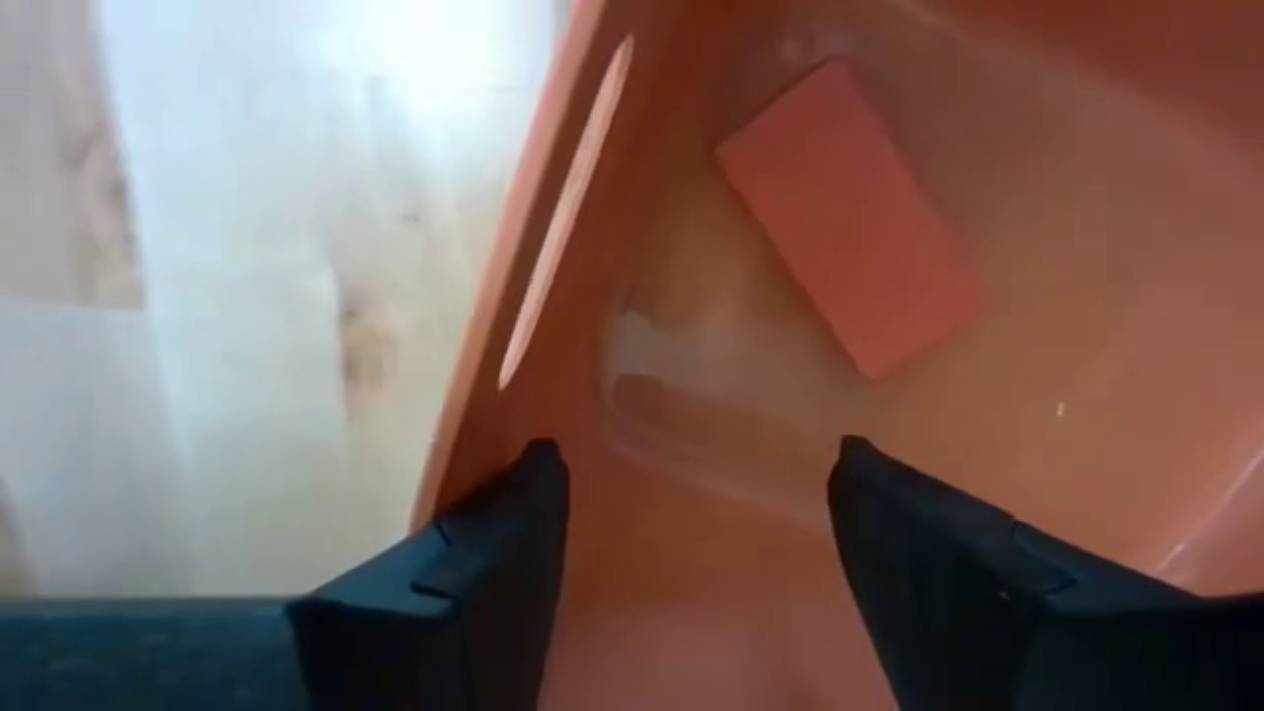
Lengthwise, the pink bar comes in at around 6.7 centimeters.
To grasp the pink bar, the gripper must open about 3.3 centimeters.
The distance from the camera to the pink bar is 13.8 centimeters.
